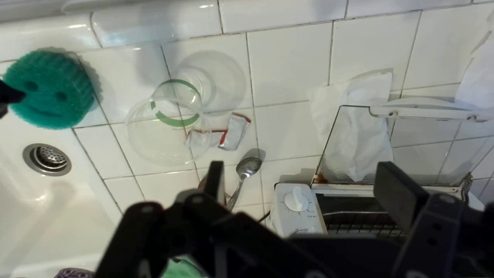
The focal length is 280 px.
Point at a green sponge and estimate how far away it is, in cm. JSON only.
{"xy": [45, 74], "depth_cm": 34.0}
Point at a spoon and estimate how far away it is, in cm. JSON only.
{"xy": [249, 165], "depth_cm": 46.6}
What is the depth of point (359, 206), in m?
0.543
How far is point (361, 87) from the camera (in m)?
0.397
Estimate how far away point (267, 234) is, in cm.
8.8
